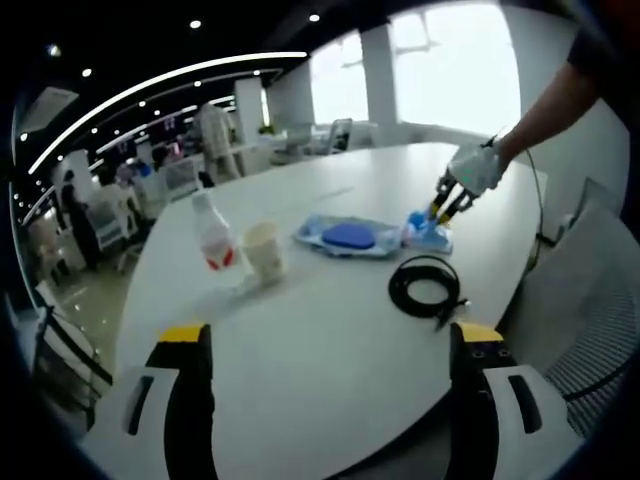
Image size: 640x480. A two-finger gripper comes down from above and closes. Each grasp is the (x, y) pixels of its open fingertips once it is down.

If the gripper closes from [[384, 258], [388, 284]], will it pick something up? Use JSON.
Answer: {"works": false, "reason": "slips"}

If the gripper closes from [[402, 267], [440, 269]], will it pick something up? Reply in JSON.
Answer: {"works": false, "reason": "too_narrow"}

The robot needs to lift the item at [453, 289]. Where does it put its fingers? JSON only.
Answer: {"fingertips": [[440, 288], [461, 290]]}

